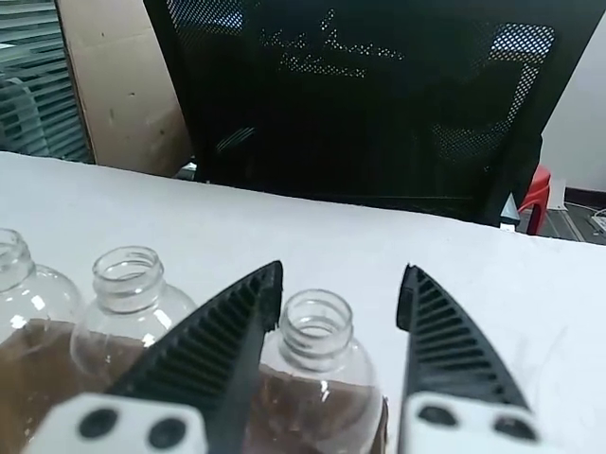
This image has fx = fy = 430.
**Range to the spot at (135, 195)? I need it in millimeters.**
449 mm

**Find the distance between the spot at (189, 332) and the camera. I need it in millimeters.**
101 mm

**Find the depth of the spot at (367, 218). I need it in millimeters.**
411 mm

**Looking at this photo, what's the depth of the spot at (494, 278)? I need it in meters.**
0.329 m

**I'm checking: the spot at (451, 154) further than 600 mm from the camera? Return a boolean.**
false

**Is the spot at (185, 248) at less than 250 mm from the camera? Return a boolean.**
false

